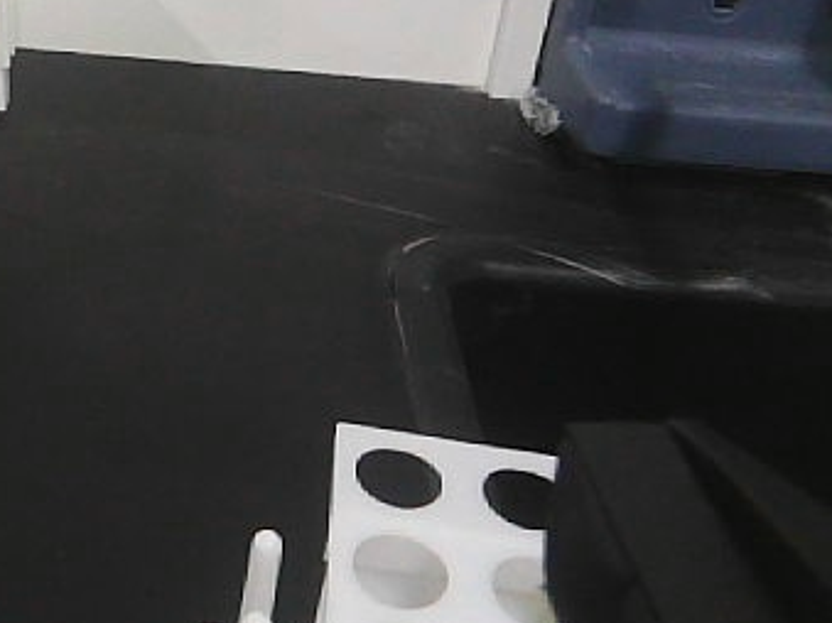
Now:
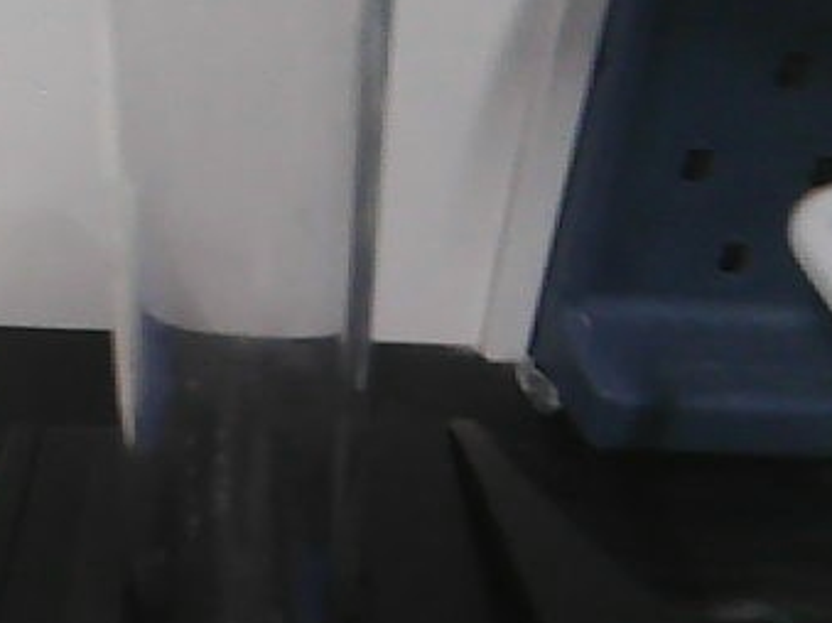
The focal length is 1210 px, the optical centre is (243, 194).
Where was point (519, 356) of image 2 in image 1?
[523, 92]
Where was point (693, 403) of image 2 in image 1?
[684, 109]
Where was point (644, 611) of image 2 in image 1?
on the gripper
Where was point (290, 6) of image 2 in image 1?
out of view
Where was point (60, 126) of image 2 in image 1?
out of view
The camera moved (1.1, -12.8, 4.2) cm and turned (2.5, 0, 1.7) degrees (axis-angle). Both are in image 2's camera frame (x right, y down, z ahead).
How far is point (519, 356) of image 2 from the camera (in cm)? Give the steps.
Same point in image 1: (523, 92)
Lens distortion: small
With the camera's turn undone = (523, 92) rotated by (-2.5, 0, -1.7) degrees = (520, 137)
Shift in y = 137 - 356 = -219 px
Pixels from centre = 137 - 194 = -57 px
Depth = (focal length × move down - pixels from centre × move ahead) / shift = (1210 × (-12.8) - (-57) × 4.2) / (-219) = (-15488 - (-239.4)) / (-219) = -15248.6 / (-219) = 69.6 cm
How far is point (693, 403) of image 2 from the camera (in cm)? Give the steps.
Same point in image 1: (684, 109)
Lens distortion: small
With the camera's turn undone = (684, 109) rotated by (-2.5, 0, -1.7) degrees = (681, 149)
Shift in y = 149 - 403 = -254 px
Pixels from centre = 149 - 194 = -45 px
Depth = (focal length × move down - pixels from centre × move ahead) / shift = (1210 × (-12.8) - (-45) × 4.2) / (-254) = (-15488 - (-189)) / (-254) = -15299 / (-254) = 60.2 cm
